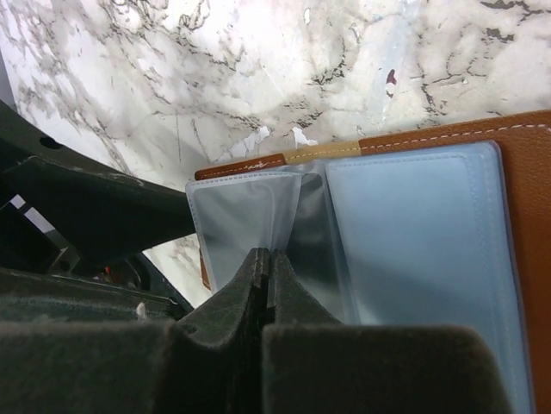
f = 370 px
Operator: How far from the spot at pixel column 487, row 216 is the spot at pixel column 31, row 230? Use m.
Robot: Around 0.195 m, point to point.
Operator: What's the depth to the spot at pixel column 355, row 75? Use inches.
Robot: Close to 4.9 in.
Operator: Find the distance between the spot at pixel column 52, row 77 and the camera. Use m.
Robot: Looks like 0.350 m.
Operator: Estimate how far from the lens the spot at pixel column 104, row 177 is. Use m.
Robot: 0.162 m.
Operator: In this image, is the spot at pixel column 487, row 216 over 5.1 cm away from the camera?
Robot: Yes
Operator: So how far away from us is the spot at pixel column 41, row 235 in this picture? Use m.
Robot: Its depth is about 0.188 m.
